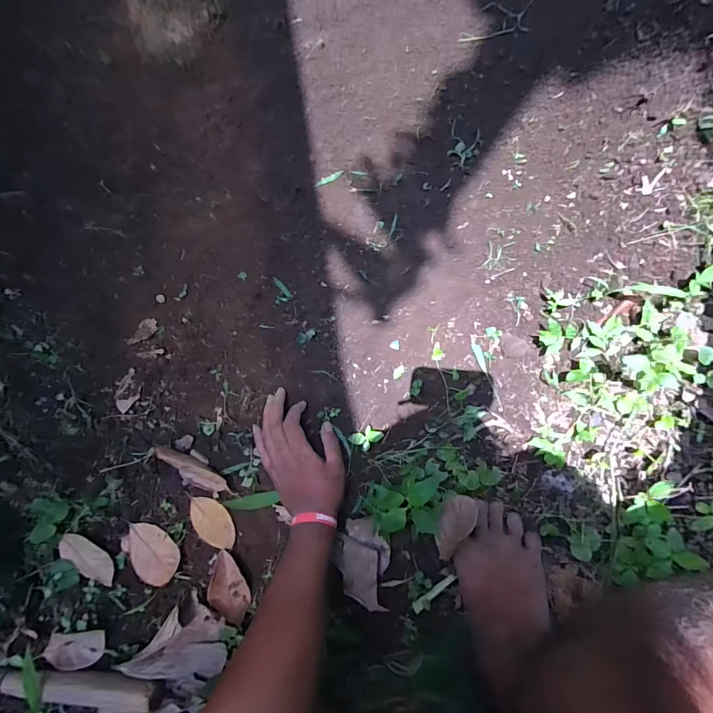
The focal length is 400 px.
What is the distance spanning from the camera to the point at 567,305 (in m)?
0.50

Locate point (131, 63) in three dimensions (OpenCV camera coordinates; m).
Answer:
(-0.351, -0.457, 0.628)

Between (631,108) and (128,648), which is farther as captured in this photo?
(128,648)

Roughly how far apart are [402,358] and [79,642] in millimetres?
622

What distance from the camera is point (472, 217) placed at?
544 millimetres

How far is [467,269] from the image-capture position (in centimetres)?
54.1

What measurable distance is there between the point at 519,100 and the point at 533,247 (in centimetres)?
19.7

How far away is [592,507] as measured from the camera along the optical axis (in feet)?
1.59

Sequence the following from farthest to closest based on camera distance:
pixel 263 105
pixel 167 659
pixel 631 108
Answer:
pixel 263 105
pixel 167 659
pixel 631 108

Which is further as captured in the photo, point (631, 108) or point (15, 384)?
point (15, 384)

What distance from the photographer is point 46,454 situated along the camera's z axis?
0.58 m

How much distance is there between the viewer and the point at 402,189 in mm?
573

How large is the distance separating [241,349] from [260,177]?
10.27 inches

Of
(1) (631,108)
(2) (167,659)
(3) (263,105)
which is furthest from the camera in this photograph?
(3) (263,105)

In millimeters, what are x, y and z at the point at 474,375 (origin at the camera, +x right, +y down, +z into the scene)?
(157, 25, 536)

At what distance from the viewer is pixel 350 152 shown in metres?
0.59

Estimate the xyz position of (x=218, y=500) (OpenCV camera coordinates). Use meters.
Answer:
(-0.197, 0.206, 0.575)

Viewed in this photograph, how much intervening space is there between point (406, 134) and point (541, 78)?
0.18m

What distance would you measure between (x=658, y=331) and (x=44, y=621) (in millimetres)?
930

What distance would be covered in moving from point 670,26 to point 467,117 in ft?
0.77

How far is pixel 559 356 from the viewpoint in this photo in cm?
50.8

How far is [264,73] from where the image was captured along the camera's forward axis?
2.035 feet

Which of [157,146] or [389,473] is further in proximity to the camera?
[157,146]
